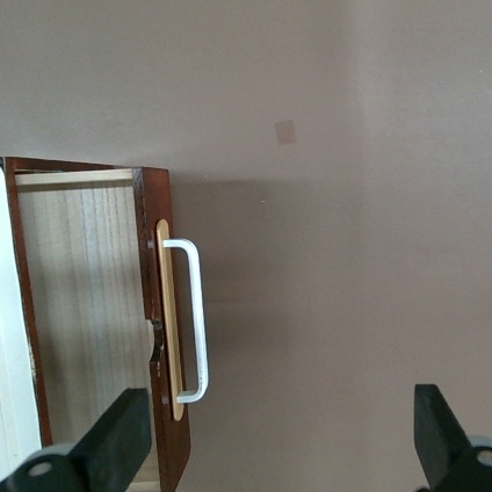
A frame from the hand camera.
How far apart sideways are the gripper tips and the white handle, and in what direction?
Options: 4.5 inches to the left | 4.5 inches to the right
4.5 inches to the left
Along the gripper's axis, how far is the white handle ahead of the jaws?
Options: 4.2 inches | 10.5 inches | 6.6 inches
10.5 inches
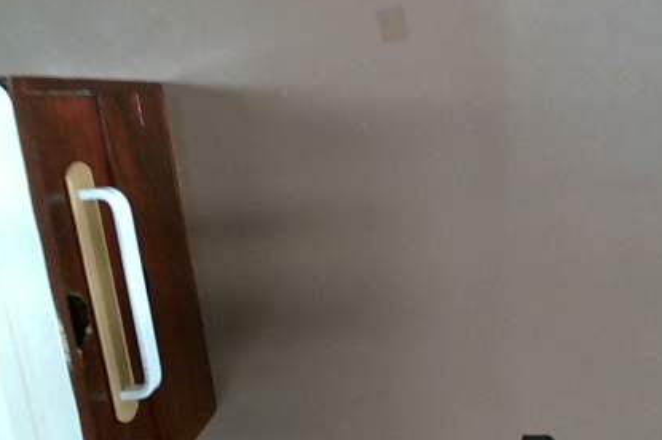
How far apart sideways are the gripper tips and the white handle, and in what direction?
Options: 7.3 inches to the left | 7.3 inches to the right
7.3 inches to the left
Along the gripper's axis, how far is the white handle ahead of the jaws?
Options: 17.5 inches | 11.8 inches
11.8 inches
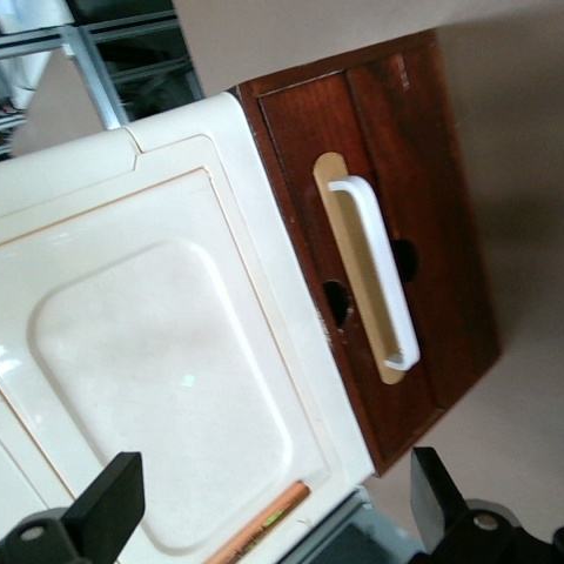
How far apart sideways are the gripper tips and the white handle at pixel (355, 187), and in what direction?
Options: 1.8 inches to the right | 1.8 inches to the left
1.8 inches to the right
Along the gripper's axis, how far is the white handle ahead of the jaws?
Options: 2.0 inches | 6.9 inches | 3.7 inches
6.9 inches
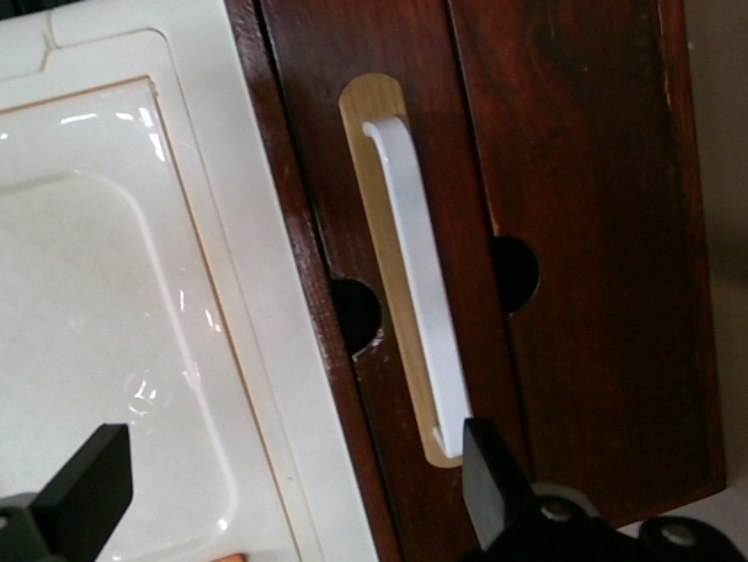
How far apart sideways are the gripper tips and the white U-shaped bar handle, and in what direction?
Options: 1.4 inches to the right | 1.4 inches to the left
1.4 inches to the right
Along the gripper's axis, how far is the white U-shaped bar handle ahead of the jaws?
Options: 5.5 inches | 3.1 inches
3.1 inches
